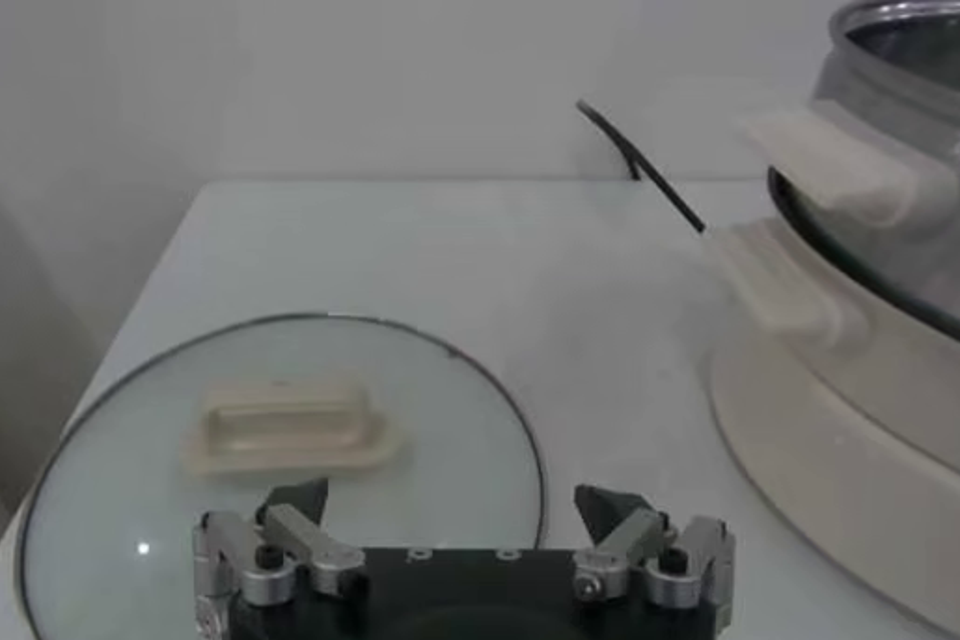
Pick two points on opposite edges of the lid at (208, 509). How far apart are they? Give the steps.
Real size ≈ 28.7 cm
Opposite edges: (17, 591), (499, 385)
Apparent size = √((499 − 17)² + (591 − 385)²) = 524 px
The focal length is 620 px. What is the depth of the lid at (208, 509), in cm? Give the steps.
Depth = focal length × real size ÷ apparent size = 620 × 28.7 ÷ 524 = 34.0 cm
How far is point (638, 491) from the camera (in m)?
0.353
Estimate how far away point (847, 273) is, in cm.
26.2
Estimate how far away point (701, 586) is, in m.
0.143
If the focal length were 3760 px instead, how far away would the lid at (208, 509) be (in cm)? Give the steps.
Depth = focal length × real size ÷ apparent size = 3760 × 28.7 ÷ 524 = 205.9 cm
